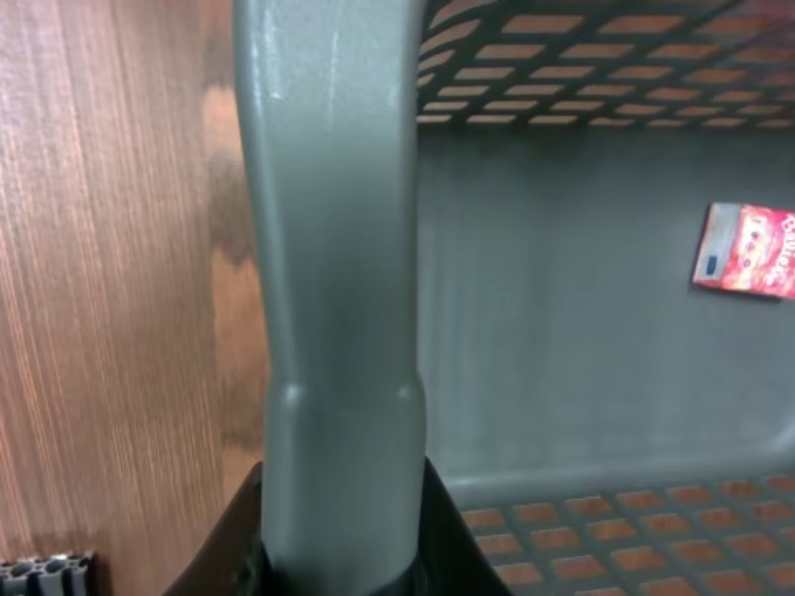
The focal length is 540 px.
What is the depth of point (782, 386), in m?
0.367
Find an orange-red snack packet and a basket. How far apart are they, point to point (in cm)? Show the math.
Orange-red snack packet: pixel (767, 247), depth ~ 33.6 cm
Basket: pixel (635, 414), depth ~ 35.2 cm
Difference in the image plane ~ 13.3 cm
Depth difference = 35.2 - 33.6 = 1.6 cm
Straight-line distance = sqrt(difference in the image plane**2 + depth difference**2) = sqrt(13.3**2 + 1.6**2) = 13.4 cm
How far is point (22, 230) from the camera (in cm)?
31.3
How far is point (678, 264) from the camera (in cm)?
34.1
